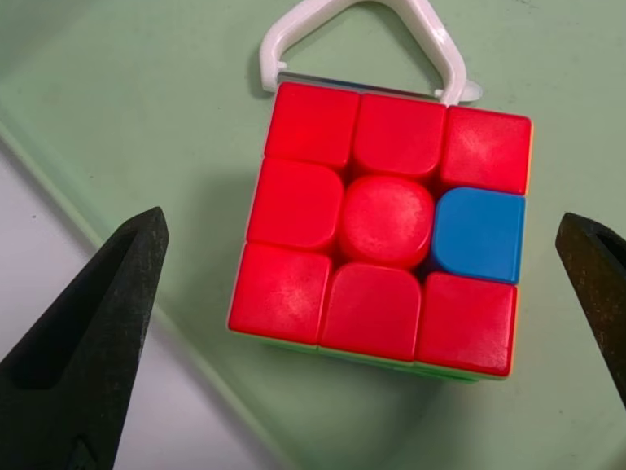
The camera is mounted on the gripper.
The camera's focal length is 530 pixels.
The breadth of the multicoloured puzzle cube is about 54 mm.
